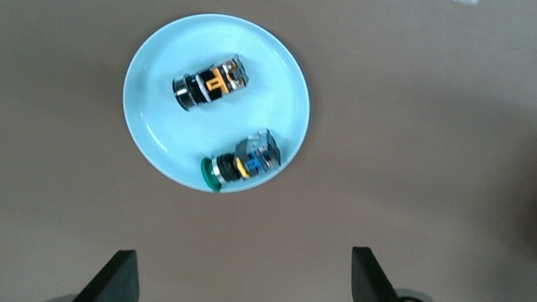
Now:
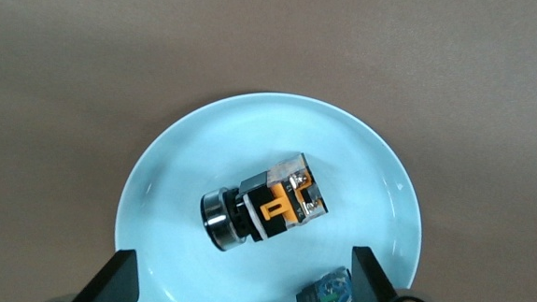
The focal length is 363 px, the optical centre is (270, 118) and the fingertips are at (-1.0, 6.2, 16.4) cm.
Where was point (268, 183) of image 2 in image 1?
[210, 68]
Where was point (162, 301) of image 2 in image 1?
[154, 145]
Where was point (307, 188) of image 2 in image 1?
[233, 72]
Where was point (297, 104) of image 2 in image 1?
[233, 22]
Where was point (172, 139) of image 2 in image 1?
[154, 43]
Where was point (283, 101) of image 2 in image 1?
[224, 20]
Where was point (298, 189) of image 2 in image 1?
[228, 72]
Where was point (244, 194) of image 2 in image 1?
[195, 75]
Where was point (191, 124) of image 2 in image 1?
[166, 34]
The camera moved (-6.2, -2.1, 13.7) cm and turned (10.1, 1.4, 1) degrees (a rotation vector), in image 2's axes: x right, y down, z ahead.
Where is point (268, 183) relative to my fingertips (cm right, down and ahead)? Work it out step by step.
In image 1: (210, 68)
Lens distortion: small
Without the rotation = (210, 68) rotated by (-10.1, -1.4, -1) degrees = (201, 133)
Parallax in x = 201 - 268 = -67 px
Pixels from centre = 201 - 270 = -69 px
Depth = (focal length · move right - pixels from centre · move ahead) / parallax = (363 · (-6.2) - (-69) · 13.7) / (-67) = (-2250.6 - (-945.3)) / (-67) = -1305.3 / (-67) = 19.5 cm
Right of the camera = (x - centre x) · depth / focal length = (268 - 270) · 19.5 / 363 = -0.1 cm
Down from the camera = (y - centre y) · depth / focal length = (183 - 118) · 19.5 / 363 = 3.5 cm
From the fingertips = (right, down, depth) - fingertips = (-0.1, 3.5, 19.5) - (-1.0, 6.2, 16.4) = (0.9, -2.7, 3.1) cm
Between the fingers? no
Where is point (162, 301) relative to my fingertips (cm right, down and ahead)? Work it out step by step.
In image 1: (154, 145)
Lens distortion: small
Without the rotation = (154, 145) rotated by (-10.1, -1.4, -1) degrees = (142, 214)
Parallax in y = 214 - 301 = -87 px
Pixels from centre = 214 - 118 = 96 px
Depth = (focal length · move down - pixels from centre · move ahead) / parallax = (363 · (-2.1) - 96 · 13.7) / (-87) = (-762.3 - 1315.2) / (-87) = -2077.5 / (-87) = 23.9 cm
Right of the camera ≈ -7.1 cm
Down from the camera ≈ 12.2 cm
From the fingertips = (right, down, depth) - fingertips = (-7.1, 12.2, 23.9) - (-1.0, 6.2, 16.4) = (-6.1, 6.0, 7.5) cm
Between the fingers? no
